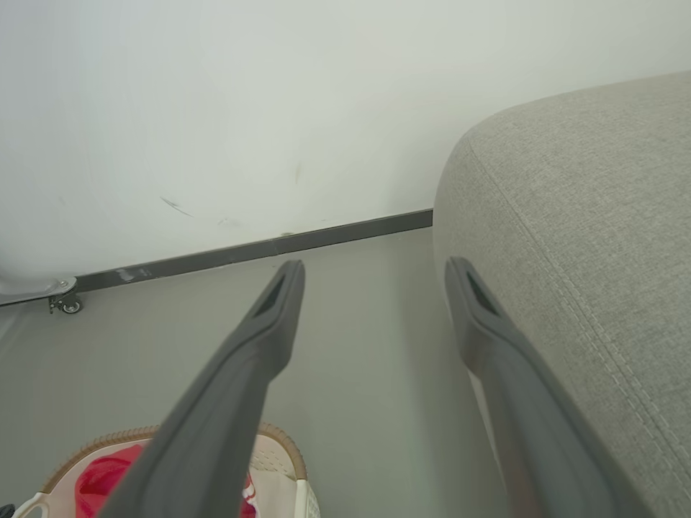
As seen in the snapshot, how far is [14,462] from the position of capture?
1.843ft

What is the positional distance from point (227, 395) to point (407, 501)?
1.492ft

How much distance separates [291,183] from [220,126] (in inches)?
6.10

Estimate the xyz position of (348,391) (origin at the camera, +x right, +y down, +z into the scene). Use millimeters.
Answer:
(6, 199, 541)

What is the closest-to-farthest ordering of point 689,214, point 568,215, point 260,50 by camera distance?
point 689,214 → point 568,215 → point 260,50

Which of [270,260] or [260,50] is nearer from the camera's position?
[260,50]

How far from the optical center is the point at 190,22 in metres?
0.503

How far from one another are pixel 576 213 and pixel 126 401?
2.290ft

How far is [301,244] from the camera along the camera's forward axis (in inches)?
30.94

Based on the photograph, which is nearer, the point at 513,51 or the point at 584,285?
the point at 584,285

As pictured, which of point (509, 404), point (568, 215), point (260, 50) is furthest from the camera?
point (260, 50)

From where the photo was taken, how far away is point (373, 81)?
0.565m

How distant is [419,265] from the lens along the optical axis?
698mm

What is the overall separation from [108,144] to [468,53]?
61.7cm

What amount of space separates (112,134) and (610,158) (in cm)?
70.0

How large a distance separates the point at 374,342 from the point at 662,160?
1.472ft

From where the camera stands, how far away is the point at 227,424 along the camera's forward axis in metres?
0.065

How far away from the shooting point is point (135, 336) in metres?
0.712

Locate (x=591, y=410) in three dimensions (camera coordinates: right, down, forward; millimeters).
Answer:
(127, 78, 178)

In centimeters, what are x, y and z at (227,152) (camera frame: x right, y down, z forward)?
(-20.9, -18.9, 63.8)

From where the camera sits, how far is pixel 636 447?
6.05 inches

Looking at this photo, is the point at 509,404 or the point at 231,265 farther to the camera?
the point at 231,265

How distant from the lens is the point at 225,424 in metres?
0.065
